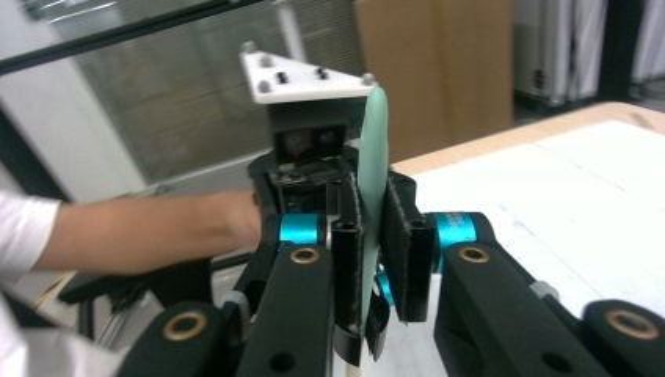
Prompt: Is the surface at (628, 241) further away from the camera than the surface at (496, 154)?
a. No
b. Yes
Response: a.

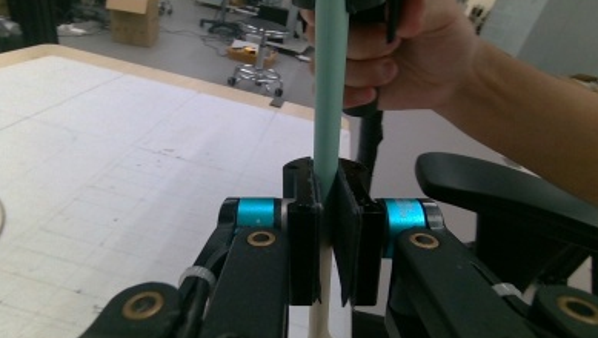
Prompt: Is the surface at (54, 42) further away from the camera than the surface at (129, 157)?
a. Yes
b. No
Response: a.

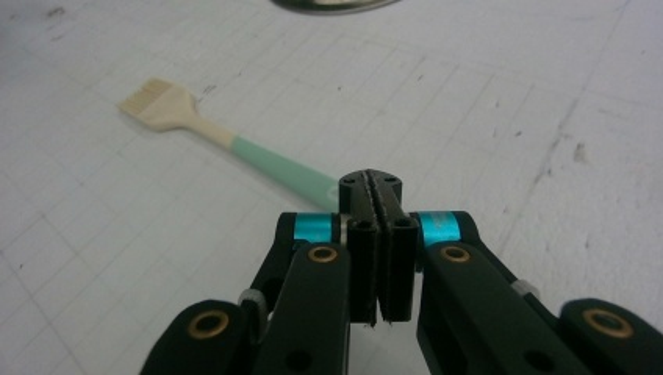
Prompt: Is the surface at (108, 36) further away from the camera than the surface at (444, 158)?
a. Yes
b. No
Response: a.

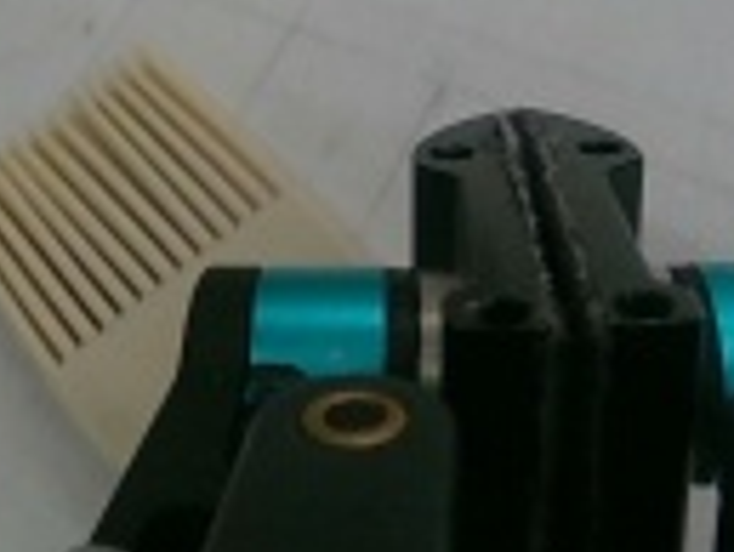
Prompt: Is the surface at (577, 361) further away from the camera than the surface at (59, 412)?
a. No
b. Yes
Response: a.

